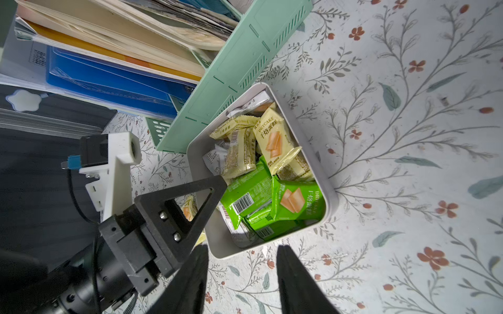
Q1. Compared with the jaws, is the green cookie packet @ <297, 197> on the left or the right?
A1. It's right for the green cookie packet @ <297, 197>.

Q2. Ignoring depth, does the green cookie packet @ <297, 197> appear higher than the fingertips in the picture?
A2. Yes.

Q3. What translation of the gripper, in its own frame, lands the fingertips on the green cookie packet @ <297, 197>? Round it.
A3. It's 6 centimeters right, 5 centimeters down and 11 centimeters forward.

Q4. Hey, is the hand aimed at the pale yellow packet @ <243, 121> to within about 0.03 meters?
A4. Yes.

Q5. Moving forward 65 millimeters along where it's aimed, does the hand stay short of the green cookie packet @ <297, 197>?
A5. Yes.

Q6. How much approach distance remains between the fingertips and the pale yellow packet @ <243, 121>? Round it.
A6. I'd say 19 centimeters.

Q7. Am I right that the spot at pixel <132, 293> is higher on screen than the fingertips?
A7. No.

